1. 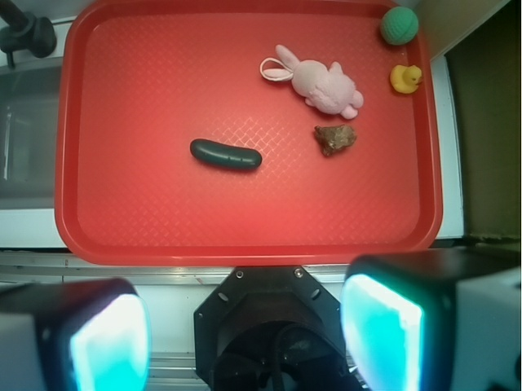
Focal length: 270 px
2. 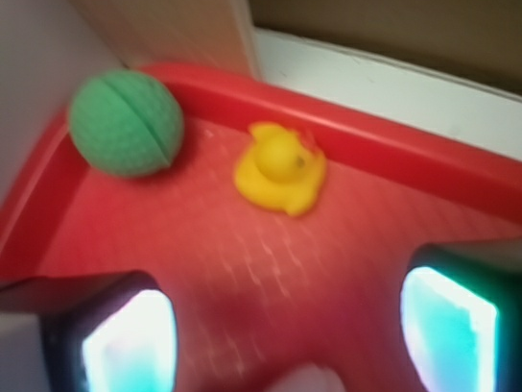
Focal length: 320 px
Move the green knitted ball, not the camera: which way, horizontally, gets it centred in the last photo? right
